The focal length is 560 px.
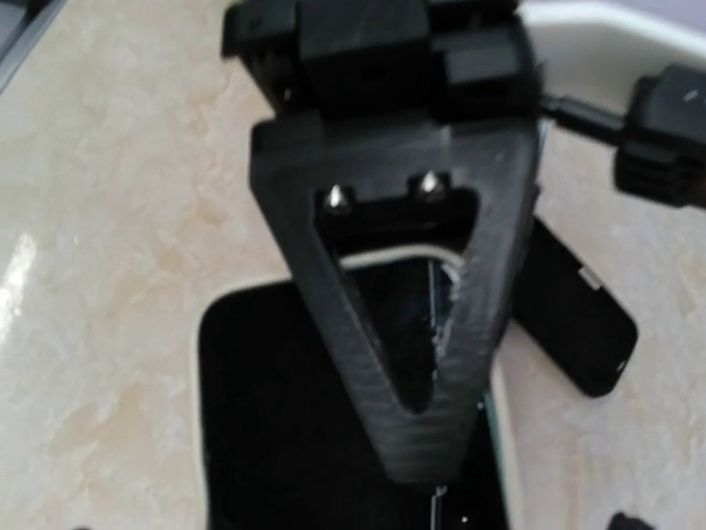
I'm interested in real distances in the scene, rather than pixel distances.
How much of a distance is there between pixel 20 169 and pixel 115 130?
58mm

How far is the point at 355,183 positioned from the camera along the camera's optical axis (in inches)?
4.80

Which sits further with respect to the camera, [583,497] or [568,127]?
[583,497]

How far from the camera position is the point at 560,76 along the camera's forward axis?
0.446 ft

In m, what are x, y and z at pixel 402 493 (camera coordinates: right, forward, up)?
(0.012, 0.123, -0.052)

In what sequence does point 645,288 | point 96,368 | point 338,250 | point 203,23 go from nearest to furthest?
point 338,250 < point 96,368 < point 203,23 < point 645,288

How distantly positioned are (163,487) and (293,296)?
145 mm

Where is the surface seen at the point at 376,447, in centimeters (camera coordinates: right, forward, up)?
(0.6, 11.8, -3.9)

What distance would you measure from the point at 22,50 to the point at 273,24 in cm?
28.5

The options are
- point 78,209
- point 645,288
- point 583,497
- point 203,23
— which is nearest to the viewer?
point 78,209

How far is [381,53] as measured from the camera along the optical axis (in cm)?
10.3

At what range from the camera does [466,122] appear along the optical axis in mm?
117

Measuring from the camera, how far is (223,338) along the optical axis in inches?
5.30

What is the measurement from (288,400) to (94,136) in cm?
23.6

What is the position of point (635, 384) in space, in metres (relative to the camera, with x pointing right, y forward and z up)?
(0.198, 0.356, -0.082)

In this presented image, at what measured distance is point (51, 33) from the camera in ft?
1.053

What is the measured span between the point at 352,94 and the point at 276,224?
0.109 feet

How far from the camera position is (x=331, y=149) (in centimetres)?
12.4

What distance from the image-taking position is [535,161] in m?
0.115

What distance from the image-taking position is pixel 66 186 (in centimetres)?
27.9

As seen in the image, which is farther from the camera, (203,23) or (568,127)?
(203,23)

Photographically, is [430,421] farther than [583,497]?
No

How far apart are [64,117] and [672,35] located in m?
0.301
